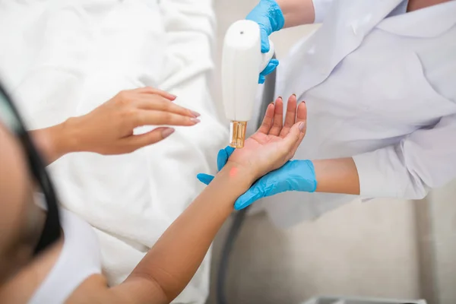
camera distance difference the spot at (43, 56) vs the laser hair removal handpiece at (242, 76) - 17.9 cm
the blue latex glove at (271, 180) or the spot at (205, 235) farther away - The blue latex glove at (271, 180)
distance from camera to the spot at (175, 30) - 100.8 cm
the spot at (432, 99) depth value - 81.4 cm
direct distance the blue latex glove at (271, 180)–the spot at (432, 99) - 32.6 cm
